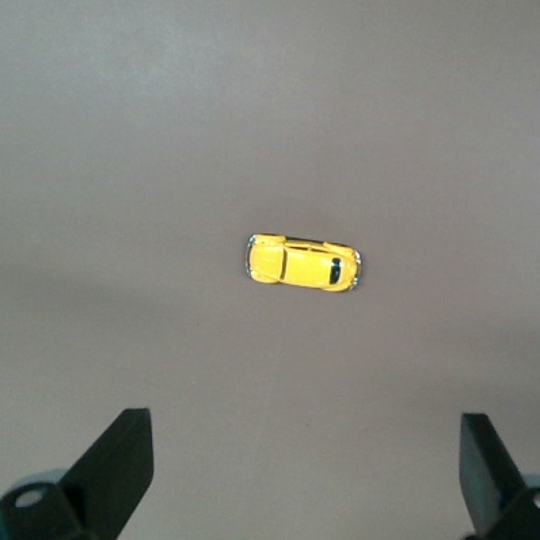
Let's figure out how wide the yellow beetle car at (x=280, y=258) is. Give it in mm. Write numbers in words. Forty-three millimetres
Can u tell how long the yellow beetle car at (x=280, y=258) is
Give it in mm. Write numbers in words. One hundred twelve millimetres
